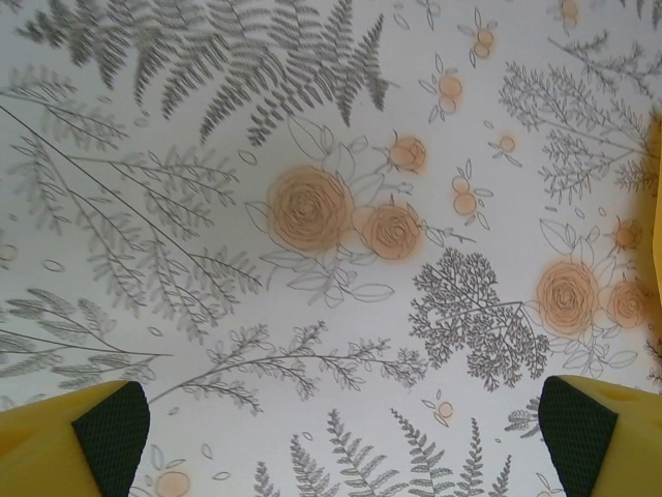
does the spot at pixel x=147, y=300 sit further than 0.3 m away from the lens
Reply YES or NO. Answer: NO
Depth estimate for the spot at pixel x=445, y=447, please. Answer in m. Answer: Approximately 0.194 m
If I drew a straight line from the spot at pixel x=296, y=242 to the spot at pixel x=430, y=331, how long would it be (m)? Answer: Approximately 0.078 m
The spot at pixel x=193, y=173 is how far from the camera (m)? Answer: Approximately 0.175 m
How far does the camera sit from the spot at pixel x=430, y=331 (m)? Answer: Approximately 0.196 m
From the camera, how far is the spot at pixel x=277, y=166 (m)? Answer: Approximately 0.184 m
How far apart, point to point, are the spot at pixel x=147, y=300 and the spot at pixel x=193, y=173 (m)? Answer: Approximately 0.058 m
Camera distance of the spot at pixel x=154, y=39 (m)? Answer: Approximately 0.175 m
